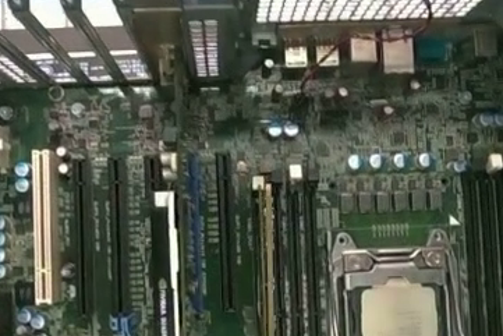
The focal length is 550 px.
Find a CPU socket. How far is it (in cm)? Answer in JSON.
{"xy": [395, 317], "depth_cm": 31.2}
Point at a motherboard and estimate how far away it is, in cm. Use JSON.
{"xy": [304, 241], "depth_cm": 32.0}
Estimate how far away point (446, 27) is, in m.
0.301
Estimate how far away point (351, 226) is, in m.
0.322
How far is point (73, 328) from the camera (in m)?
0.315
